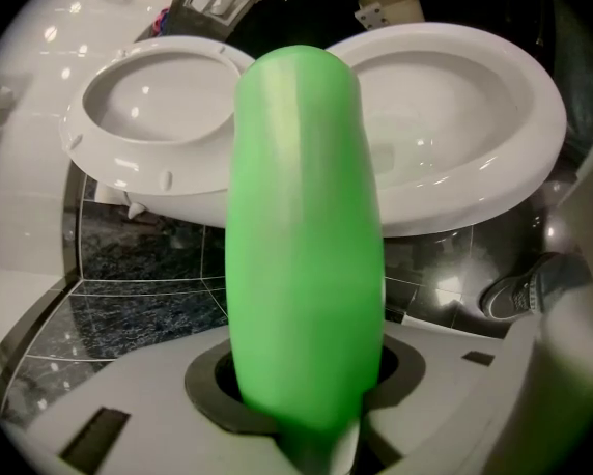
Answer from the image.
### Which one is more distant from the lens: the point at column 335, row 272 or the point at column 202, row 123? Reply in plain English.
The point at column 202, row 123 is the more distant one.

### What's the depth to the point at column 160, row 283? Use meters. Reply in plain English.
Roughly 0.383 meters from the viewpoint.

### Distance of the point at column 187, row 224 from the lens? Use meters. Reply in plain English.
Around 0.462 meters.

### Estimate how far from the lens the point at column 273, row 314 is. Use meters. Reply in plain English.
About 0.046 meters.

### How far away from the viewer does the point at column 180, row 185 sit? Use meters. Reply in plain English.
Roughly 0.214 meters.

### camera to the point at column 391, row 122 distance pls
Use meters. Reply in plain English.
Its depth is about 0.268 meters.

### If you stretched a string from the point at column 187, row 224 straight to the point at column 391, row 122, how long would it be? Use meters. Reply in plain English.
Around 0.647 meters, point to point.

